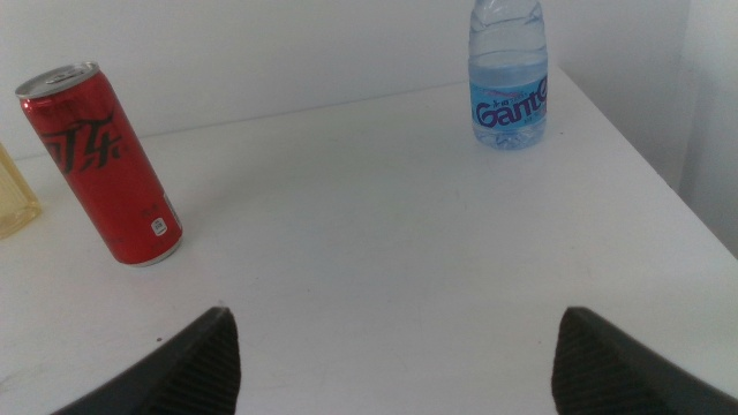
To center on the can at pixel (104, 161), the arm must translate left.
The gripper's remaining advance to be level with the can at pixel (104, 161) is 25 centimeters.
